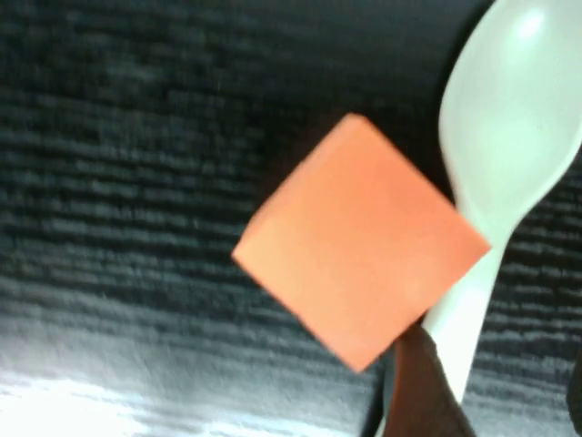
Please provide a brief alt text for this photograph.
Orange block and pale spoon on a dark surface
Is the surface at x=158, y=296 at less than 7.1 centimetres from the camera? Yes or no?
No.
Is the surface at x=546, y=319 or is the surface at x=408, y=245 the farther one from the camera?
The surface at x=546, y=319.
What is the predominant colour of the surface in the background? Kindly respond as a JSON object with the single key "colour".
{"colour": "black"}
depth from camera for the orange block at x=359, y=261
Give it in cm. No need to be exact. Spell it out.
Twelve centimetres.
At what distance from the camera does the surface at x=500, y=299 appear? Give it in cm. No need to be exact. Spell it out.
Sixteen centimetres.
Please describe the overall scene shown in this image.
An orange block with flat faces appears in front of the handle of a pale, whitish spoon. Both are seen against a dark surface with a streaked, wood-like grain, and a bright reflection is visible in the lower left corner. A dark, blurred shape, possibly part of a gripper, appears at the bottom edge.
